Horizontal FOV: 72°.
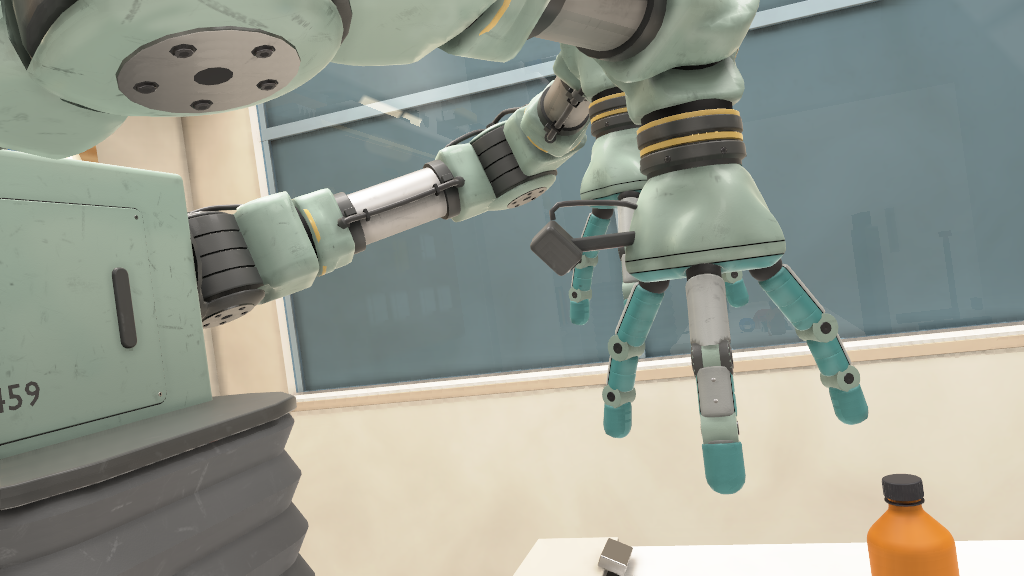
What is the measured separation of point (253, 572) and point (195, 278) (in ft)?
0.861

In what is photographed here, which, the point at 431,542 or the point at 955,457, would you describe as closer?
the point at 955,457

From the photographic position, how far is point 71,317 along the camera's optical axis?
50.4 centimetres

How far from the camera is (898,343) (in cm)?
176.5

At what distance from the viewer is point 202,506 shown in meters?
0.471

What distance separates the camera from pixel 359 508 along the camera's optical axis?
225.5 cm

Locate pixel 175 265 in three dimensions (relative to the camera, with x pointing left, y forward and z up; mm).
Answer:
(287, 605, 19)

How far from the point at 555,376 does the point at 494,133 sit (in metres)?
1.299

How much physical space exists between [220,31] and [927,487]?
2.003 metres

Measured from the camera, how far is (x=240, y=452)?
50.5 cm

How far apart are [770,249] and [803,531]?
1738 millimetres

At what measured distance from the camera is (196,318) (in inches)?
24.41

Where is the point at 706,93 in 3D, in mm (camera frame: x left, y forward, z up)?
(-107, 388, 107)

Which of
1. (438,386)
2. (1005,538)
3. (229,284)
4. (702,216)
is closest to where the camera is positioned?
(702,216)

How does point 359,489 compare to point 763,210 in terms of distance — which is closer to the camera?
point 763,210

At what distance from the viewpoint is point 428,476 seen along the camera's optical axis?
7.140 feet

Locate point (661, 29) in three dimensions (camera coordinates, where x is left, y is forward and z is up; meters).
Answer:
(-0.075, 0.354, 0.129)

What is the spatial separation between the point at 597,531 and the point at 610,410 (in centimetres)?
168.3

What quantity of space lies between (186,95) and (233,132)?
244.4 cm

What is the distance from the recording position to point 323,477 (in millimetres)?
2290

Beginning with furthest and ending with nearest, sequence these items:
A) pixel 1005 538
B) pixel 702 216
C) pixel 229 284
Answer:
pixel 1005 538, pixel 229 284, pixel 702 216

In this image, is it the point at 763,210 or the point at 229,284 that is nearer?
the point at 763,210

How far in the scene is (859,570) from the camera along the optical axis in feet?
2.705
